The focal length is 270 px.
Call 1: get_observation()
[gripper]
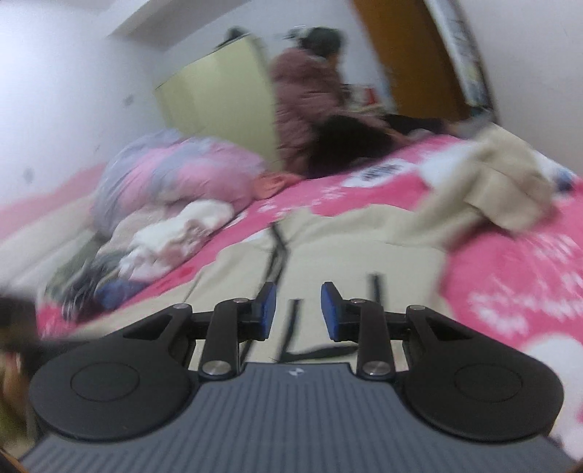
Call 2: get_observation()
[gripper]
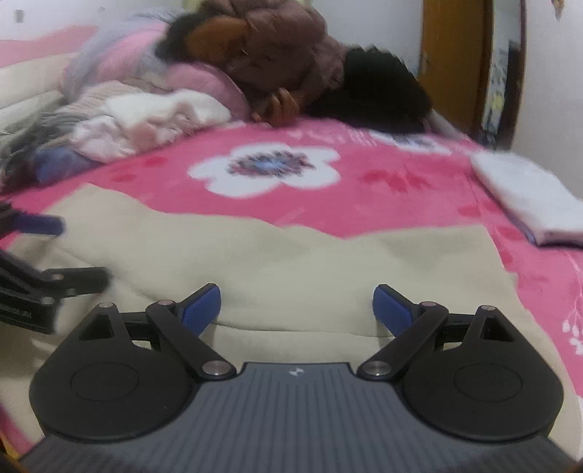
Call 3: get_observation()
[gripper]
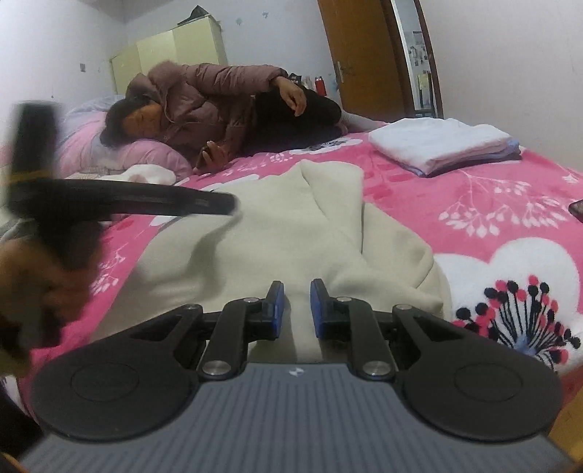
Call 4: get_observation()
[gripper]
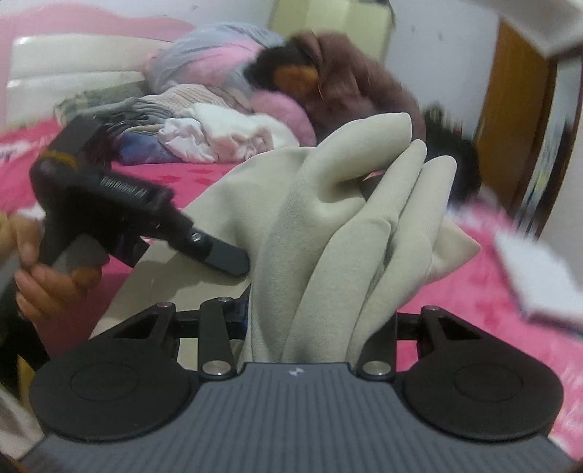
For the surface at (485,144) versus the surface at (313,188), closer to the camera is the surface at (313,188).
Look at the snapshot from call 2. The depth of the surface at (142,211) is twenty-two centimetres.
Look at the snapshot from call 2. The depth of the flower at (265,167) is forty-four centimetres.
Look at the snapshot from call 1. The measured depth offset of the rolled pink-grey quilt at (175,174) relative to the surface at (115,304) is twenty-nine centimetres.
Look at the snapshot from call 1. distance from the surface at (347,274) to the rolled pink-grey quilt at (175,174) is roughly seventy-eight centimetres
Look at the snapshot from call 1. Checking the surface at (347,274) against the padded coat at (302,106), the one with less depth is the surface at (347,274).
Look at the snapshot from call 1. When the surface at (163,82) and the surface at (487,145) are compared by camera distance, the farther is the surface at (163,82).
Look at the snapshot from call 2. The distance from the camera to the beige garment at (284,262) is eighteen centimetres.
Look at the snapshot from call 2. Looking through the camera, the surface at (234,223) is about nineteen centimetres away.
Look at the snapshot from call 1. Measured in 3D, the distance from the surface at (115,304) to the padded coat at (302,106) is ninety-four centimetres.
